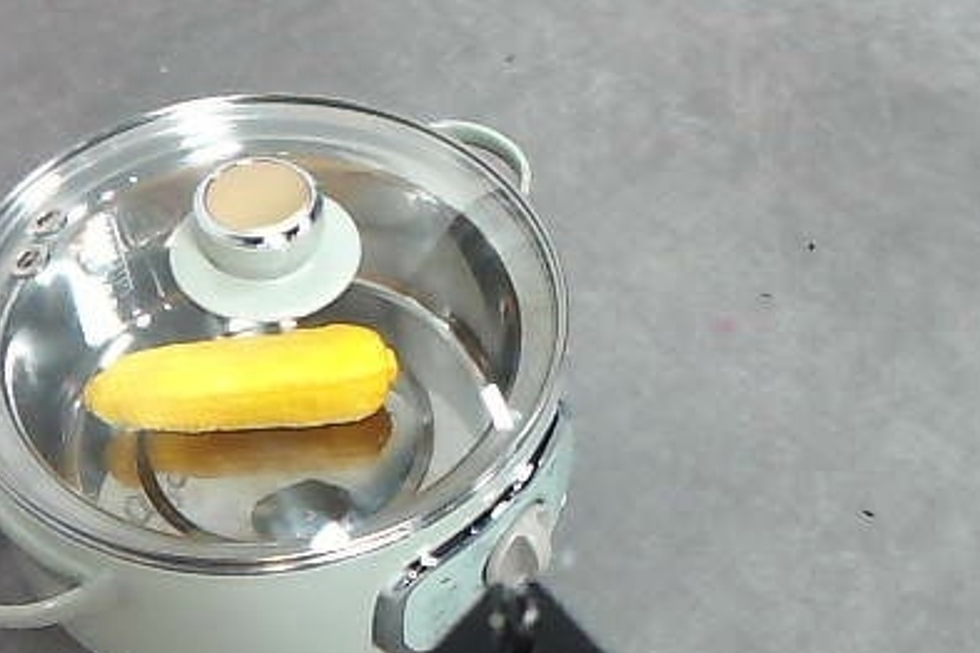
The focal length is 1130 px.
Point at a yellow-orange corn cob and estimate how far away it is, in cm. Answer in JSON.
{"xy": [243, 380], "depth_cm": 47.8}
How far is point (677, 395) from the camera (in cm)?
60.9
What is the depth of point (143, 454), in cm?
51.5
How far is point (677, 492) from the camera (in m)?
0.572
